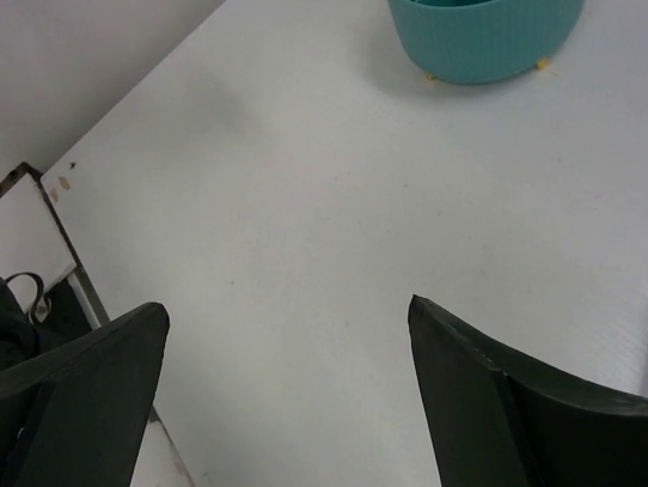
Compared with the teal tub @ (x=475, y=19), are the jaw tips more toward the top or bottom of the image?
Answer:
bottom
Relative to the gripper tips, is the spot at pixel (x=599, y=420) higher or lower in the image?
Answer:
lower
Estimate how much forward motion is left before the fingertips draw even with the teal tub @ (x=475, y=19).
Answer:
24.3 cm
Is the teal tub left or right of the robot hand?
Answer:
right
